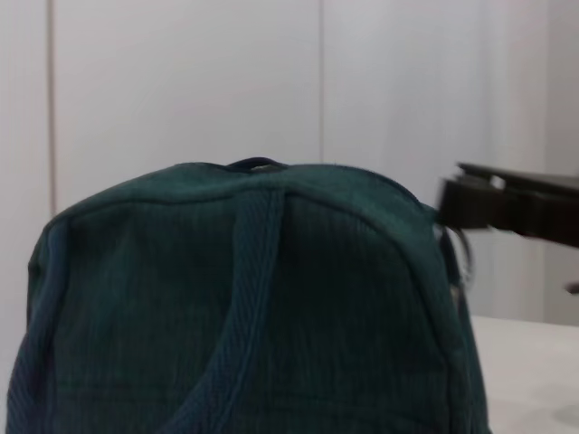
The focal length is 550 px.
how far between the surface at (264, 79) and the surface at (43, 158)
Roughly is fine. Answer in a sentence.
A string stretched from the surface at (264, 79) to the surface at (43, 158) would measure 285 mm.
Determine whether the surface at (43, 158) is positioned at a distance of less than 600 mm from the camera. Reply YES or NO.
YES.
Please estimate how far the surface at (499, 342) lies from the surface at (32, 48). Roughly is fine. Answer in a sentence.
The surface at (499, 342) and the surface at (32, 48) are 630 mm apart.
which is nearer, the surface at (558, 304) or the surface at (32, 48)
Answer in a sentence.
Out of the surface at (558, 304) and the surface at (32, 48), closest to the camera is the surface at (32, 48).
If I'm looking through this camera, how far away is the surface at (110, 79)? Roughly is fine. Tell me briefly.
The surface at (110, 79) sits 491 mm from the camera.
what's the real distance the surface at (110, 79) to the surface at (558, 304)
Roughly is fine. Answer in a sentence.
distance from the surface at (110, 79) to the surface at (558, 304) is roughly 1525 mm
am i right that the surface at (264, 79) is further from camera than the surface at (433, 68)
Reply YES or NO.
NO.
